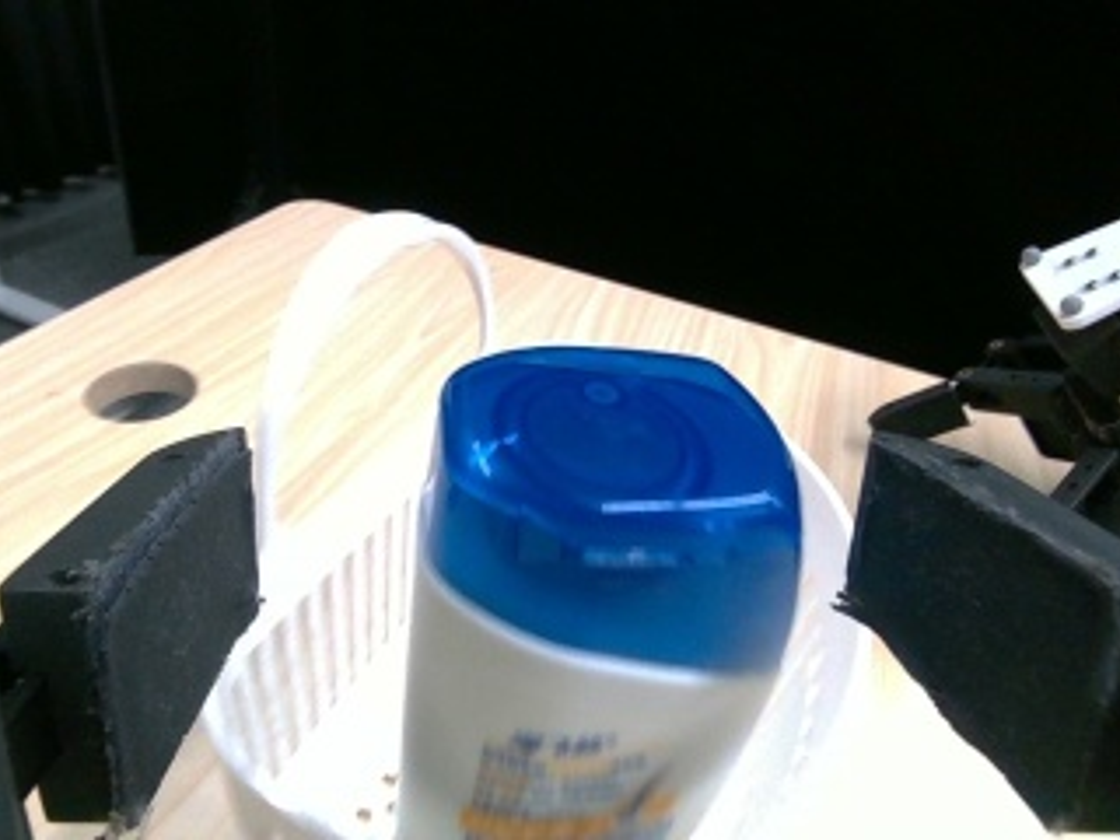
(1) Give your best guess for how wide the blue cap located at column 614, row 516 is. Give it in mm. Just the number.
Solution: 43
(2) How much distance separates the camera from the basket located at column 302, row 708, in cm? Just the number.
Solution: 18.7
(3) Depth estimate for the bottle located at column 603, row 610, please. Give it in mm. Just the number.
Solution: 86
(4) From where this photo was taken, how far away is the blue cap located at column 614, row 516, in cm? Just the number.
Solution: 8.3
